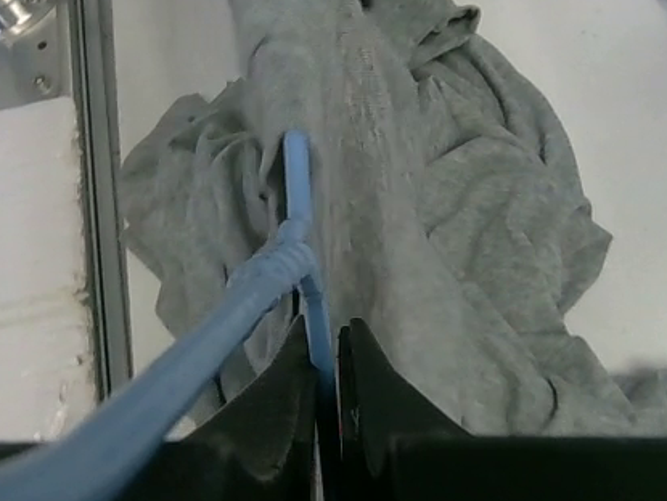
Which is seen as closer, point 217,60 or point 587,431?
point 587,431

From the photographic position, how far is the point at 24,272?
35.1 cm

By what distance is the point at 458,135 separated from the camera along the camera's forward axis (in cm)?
32.3

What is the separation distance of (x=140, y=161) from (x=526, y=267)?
8.34 inches

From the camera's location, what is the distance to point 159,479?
1.31 inches

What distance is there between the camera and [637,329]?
1.048 feet

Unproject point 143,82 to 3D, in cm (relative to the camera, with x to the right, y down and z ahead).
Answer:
(-11.7, -10.4, 38.9)

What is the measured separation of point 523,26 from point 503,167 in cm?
11.8

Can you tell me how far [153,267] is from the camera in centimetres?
34.5

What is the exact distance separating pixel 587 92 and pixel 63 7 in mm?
329

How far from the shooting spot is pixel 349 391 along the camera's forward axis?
10.0 centimetres

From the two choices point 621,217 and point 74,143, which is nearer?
point 621,217

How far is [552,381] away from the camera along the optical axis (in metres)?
0.265

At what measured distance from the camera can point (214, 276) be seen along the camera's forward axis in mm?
304

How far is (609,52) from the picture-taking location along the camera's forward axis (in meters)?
0.368

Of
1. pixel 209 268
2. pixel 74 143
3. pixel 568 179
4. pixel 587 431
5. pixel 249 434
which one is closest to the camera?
pixel 249 434

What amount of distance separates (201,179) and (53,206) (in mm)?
112

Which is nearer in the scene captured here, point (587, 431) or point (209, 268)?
point (587, 431)

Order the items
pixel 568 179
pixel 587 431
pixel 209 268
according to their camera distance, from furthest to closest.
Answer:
pixel 568 179 → pixel 209 268 → pixel 587 431

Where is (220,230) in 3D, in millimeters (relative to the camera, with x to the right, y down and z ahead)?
(-52, -9, 295)

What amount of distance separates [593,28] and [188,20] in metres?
0.251

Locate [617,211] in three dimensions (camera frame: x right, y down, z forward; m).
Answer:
(0.154, -0.021, 0.339)

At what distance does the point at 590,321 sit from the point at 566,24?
0.595 feet
